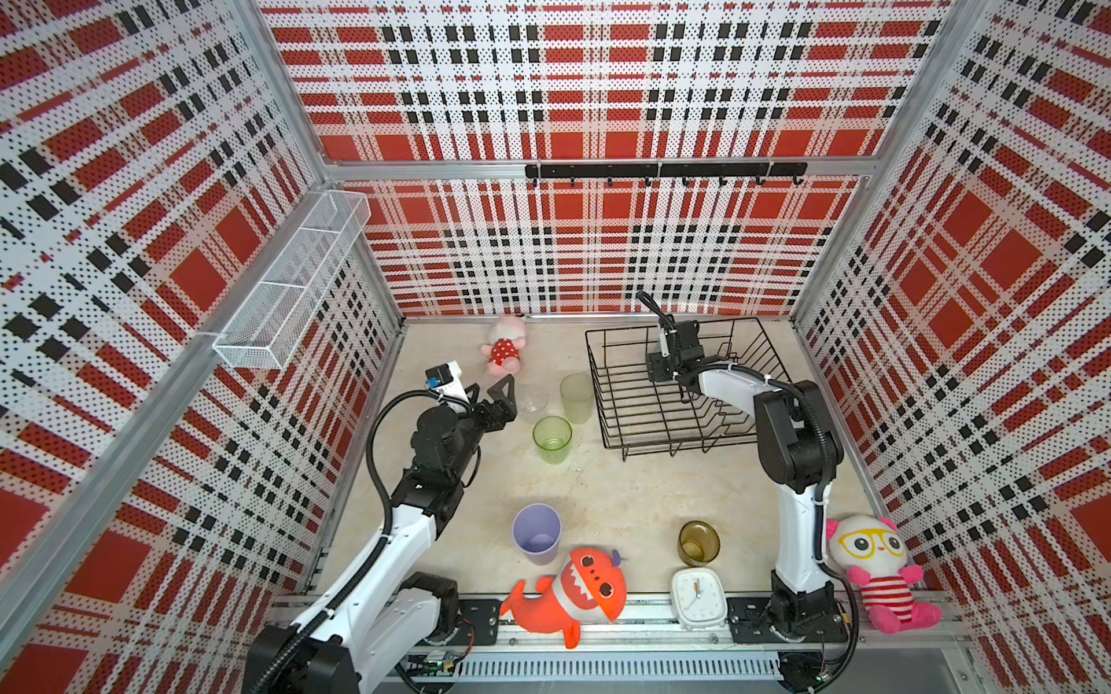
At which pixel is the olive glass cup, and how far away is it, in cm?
(698, 544), 83.4 cm
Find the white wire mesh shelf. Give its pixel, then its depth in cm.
(267, 328), 70.3 cm
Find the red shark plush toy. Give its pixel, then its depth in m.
(593, 582), 0.710 m
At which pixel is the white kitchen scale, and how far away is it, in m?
(700, 594), 0.751 m
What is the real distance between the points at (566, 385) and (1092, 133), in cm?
88.1
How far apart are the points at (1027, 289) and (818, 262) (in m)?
0.513
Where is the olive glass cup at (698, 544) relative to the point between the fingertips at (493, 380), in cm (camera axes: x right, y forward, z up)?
39.5, 4.2, -32.6
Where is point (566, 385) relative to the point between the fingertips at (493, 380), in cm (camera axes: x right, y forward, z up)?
13.0, 16.3, -2.0
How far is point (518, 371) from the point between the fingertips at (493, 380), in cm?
29.2
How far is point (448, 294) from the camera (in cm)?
122.6
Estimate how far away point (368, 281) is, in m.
1.115
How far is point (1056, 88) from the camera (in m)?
0.592
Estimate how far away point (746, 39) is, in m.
0.750
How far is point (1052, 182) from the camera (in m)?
0.597
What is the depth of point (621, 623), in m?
0.760
